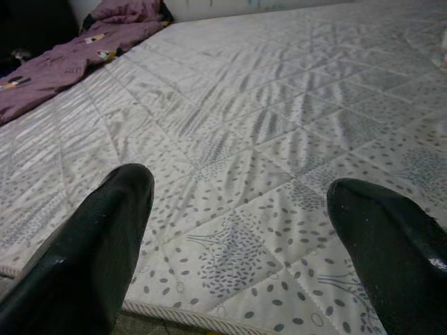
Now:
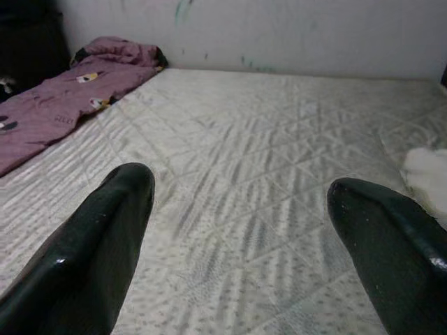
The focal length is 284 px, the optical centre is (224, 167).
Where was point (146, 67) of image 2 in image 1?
[151, 21]
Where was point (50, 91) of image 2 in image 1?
[60, 52]
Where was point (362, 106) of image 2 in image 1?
[384, 18]
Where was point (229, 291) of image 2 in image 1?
[239, 168]
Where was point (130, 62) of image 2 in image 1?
[135, 20]
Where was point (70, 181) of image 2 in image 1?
[79, 111]
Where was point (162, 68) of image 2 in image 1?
[168, 23]
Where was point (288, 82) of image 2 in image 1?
[300, 14]
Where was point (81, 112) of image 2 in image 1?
[88, 60]
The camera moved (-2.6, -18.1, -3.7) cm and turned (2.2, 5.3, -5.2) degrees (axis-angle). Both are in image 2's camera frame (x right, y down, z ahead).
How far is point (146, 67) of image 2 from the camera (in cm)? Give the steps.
Match in image 1: (151, 21)
Lens distortion: small
Corrected for the turn = (151, 21) rotated by (-2.2, -5.3, 5.2) degrees = (137, 24)
Disparity in y = 24 − 67 = -43 px
Pixels from centre = 24 − 167 = -143 px
Depth = (focal length × move down − pixels from centre × move ahead) ÷ disparity = (284 × (-18.1) − (-143) × (-3.7)) ÷ (-43) = (-5140.4 − 529.1) ÷ (-43) = -5669.5 ÷ (-43) = 131.8 cm
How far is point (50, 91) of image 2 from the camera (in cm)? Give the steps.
Match in image 1: (60, 52)
Lens distortion: small
Corrected for the turn = (60, 52) rotated by (-2.2, -5.3, 5.2) degrees = (37, 42)
Disparity in y = 42 − 91 = -49 px
Pixels from centre = 42 − 167 = -125 px
Depth = (focal length × move down − pixels from centre × move ahead) ÷ disparity = (284 × (-18.1) − (-125) × (-3.7)) ÷ (-49) = (-5140.4 − 462.5) ÷ (-49) = -5602.9 ÷ (-49) = 114.3 cm
